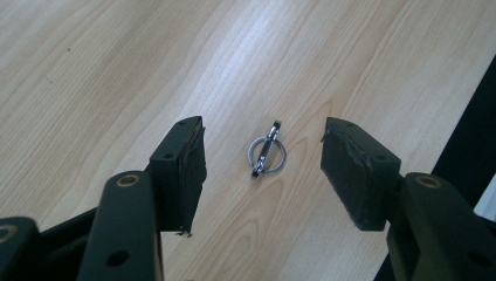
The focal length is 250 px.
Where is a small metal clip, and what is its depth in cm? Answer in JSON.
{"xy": [270, 139], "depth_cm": 19.2}
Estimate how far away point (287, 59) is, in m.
0.223
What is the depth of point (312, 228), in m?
0.203
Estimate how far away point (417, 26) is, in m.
0.228
